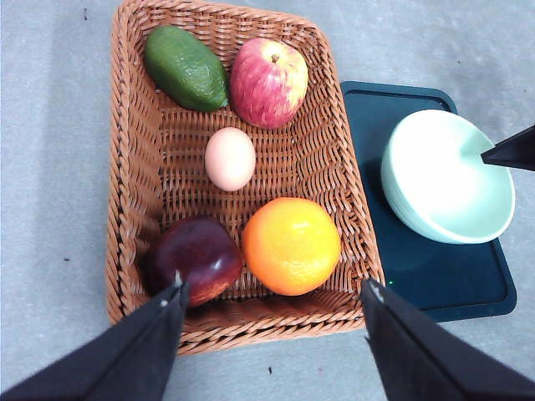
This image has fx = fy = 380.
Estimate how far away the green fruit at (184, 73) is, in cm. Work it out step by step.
Physical size ≈ 5.4 cm
Endpoints: (167, 93), (207, 47)
Size in the image = √((207 - 167)² + (93 - 47)²) = 61 px
Distance = focal length × physical size / size in the image = 380 × 5.4 / 61 = 33.6 cm
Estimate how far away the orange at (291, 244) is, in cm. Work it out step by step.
Physical size ≈ 7.3 cm
Endpoints: (258, 210), (326, 279)
Size in the image = √((326 - 258)² + (279 - 210)²) = 97 px
Distance = focal length × physical size / size in the image = 380 × 7.3 / 97 = 28.6 cm
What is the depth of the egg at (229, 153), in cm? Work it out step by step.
Physical size ≈ 5.7 cm
Endpoints: (229, 127), (229, 190)
Size in the image = 190 - 127 = 63 px
Distance = focal length × physical size / size in the image = 380 × 5.7 / 63 = 34.4 cm
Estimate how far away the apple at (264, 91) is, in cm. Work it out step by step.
Physical size ≈ 7.6 cm
Endpoints: (253, 125), (281, 43)
Size in the image = √((281 - 253)² + (125 - 43)²) = 87 px
Distance = focal length × physical size / size in the image = 380 × 7.6 / 87 = 33.2 cm
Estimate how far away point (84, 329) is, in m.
0.28
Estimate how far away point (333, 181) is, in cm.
33.8
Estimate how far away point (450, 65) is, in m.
0.52
